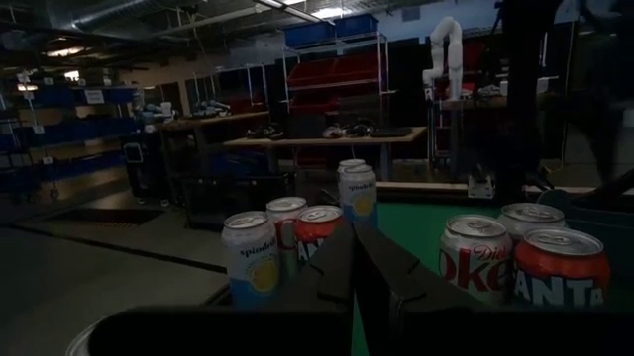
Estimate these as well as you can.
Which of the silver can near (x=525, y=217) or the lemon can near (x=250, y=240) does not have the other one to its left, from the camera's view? the lemon can
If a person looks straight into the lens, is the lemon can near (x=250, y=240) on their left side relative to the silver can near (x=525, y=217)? no
